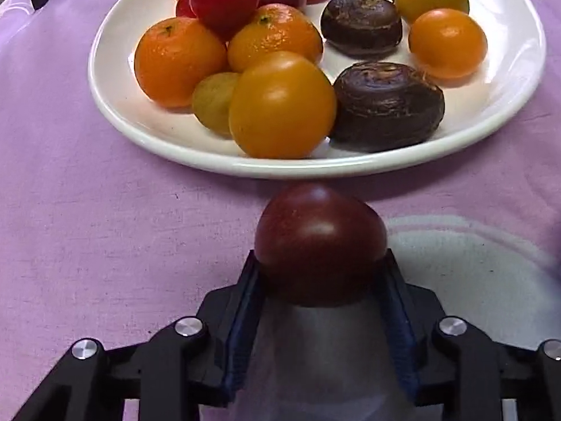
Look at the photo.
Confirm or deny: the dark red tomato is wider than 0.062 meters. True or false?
False.
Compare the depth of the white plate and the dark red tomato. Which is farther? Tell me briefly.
The white plate, I'd say.
